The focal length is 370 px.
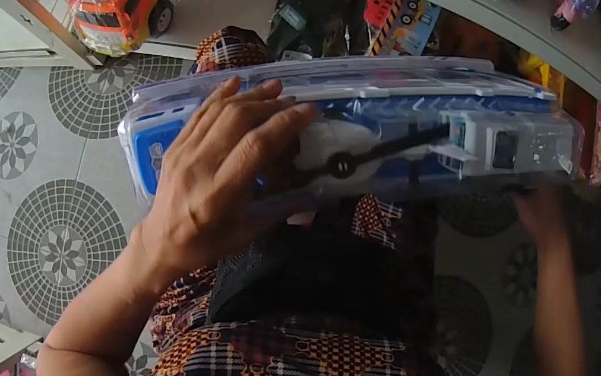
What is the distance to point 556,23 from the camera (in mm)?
420

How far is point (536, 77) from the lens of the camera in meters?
0.652

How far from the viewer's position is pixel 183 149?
212 millimetres

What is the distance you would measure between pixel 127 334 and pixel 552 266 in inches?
17.82

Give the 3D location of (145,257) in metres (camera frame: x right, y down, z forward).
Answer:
(-0.110, 0.047, 0.239)

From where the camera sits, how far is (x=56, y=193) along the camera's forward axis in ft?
2.502

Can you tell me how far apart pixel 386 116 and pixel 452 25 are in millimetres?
615

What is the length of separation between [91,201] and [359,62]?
2.338 feet

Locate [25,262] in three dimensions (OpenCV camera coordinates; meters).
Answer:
(-0.706, 0.164, 0.733)

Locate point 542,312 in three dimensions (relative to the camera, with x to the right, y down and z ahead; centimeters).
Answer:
(28.8, 13.2, 34.3)

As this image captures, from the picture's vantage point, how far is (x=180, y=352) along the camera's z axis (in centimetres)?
23.5

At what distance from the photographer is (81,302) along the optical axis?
26.6 cm

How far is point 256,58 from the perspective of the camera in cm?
40.7

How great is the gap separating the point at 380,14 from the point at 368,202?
0.351 meters

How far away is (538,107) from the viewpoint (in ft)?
0.928

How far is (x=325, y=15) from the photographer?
2.170ft

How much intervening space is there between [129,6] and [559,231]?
2.380 feet
